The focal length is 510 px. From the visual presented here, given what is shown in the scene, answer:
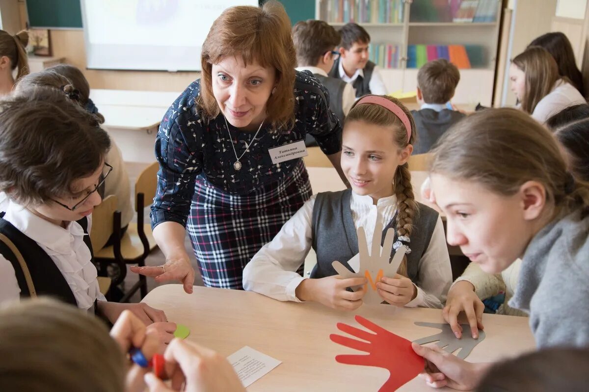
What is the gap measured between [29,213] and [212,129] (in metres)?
0.61

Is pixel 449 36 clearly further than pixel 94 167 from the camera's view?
Yes

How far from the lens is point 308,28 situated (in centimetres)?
350

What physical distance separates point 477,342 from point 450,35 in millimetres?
5408

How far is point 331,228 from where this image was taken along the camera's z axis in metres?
1.66

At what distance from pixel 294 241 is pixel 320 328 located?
1.35 feet

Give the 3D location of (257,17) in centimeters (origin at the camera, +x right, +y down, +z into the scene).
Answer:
(-11, -52, 149)

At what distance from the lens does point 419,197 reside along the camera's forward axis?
7.85ft

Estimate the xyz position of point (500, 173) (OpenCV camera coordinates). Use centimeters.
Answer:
(38, -4, 94)

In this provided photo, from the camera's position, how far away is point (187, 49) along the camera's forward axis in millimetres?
6332

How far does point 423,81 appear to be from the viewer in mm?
3428

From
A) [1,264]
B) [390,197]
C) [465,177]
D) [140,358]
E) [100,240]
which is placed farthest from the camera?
[100,240]

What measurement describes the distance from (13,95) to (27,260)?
414mm

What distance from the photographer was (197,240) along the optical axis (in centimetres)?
189

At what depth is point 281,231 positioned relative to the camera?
5.57ft

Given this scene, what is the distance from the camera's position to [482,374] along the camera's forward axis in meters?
0.59

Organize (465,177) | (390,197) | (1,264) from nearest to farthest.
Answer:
(465,177), (1,264), (390,197)

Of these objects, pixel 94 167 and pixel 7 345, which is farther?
pixel 94 167

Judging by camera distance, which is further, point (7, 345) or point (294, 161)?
point (294, 161)

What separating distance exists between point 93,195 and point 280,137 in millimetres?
659

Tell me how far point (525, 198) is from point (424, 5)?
5.37 m

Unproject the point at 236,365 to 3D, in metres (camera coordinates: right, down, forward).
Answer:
(-0.13, 0.39, 1.16)

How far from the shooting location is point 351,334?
4.21ft
